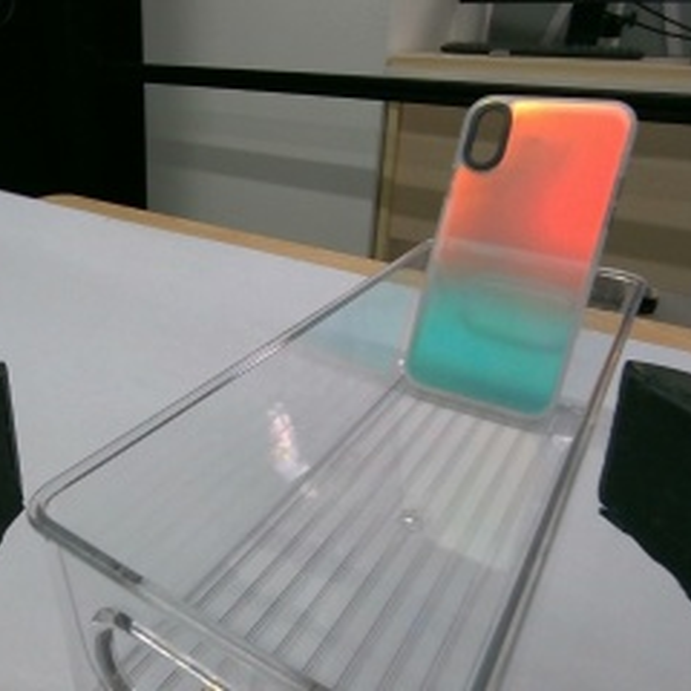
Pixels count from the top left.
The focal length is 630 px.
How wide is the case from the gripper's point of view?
Around 0.071 metres across.
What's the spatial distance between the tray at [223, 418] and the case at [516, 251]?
About 0.177 metres.
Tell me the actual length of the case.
Best guess, 0.143 metres.
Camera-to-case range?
It's 0.292 metres away.
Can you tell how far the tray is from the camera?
Roughly 0.193 metres from the viewpoint.
